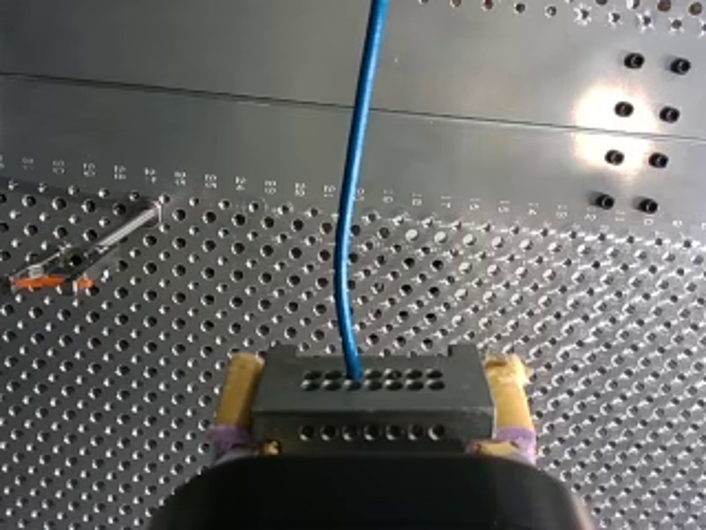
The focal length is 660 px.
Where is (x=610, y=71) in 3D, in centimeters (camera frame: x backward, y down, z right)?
(-42.4, -12.3, 16.3)

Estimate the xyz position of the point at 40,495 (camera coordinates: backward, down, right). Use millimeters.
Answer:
(-514, 178, -240)

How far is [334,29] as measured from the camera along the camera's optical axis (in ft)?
1.352

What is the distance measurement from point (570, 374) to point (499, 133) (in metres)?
0.186

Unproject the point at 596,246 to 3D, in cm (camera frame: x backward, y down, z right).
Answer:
(-45.4, -1.3, 16.7)

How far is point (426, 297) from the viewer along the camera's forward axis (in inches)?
18.45

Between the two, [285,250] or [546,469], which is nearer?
[285,250]

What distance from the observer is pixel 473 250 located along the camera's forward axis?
18.00 inches

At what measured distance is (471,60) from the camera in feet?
1.372

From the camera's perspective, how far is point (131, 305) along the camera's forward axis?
46.0 centimetres

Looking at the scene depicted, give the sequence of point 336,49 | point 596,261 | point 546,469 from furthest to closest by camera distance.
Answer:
point 546,469, point 596,261, point 336,49

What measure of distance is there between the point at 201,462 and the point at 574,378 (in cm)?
28.6

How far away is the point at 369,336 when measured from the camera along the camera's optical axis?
47.6 cm

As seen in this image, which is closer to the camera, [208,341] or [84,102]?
[84,102]

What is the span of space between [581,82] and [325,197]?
0.589 feet

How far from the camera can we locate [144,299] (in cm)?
45.7

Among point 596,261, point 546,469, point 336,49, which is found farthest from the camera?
point 546,469

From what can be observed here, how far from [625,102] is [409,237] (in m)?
0.163

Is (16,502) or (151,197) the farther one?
(16,502)

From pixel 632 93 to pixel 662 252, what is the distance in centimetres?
11.1

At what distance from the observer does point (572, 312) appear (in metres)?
0.470

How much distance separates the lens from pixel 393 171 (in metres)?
0.435

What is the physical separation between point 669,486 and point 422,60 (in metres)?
0.373
